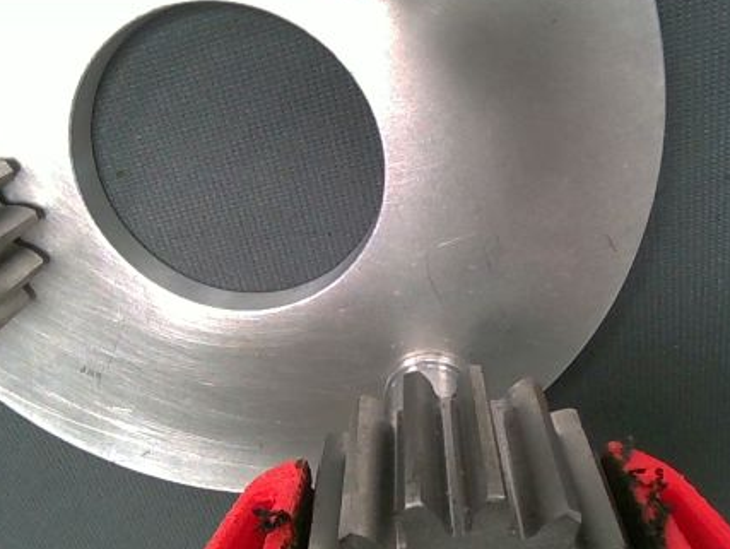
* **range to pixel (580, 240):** 108 millimeters
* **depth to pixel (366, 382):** 123 millimeters
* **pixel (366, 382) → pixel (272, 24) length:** 64 millimeters
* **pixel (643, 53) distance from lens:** 95 millimeters
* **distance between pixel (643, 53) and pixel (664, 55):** 8 millimeters
